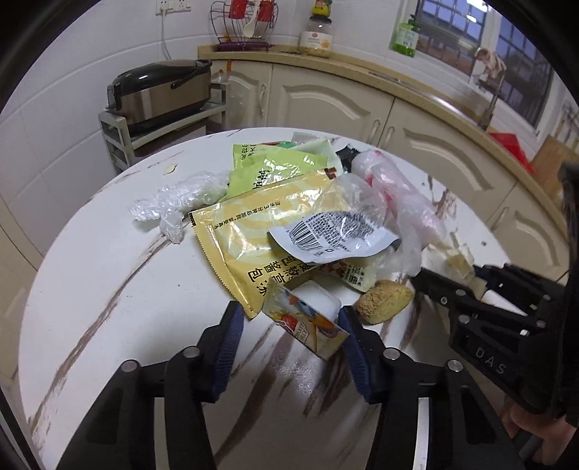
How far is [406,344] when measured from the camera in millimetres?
135

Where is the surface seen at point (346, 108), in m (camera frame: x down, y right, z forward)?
(-0.429, 0.171, 0.573)

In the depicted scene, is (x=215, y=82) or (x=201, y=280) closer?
(x=201, y=280)

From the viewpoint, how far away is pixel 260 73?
0.63m

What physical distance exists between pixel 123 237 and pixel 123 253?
0.78 inches

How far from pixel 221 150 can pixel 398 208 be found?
0.22 m

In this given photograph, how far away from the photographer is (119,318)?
120mm

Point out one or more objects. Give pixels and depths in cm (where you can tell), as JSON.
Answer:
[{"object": "small carton", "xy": [307, 325], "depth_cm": 12.0}, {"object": "biscuit", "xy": [385, 302], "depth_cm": 13.7}, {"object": "round marble-look table", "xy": [90, 289]}, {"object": "yellow sachet", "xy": [231, 231], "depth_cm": 14.8}]

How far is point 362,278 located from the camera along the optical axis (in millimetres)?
148

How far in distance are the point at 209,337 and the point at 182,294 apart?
65 mm

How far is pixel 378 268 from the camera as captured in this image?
0.15 metres

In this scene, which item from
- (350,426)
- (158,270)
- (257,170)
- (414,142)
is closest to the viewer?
(350,426)

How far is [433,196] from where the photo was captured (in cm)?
25.9

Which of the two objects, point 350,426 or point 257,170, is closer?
point 350,426

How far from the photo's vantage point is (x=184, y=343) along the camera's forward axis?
120 mm

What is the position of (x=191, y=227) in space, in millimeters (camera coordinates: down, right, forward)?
(-19, -81, 175)

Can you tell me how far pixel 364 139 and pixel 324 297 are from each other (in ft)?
2.06

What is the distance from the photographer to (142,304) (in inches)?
5.11
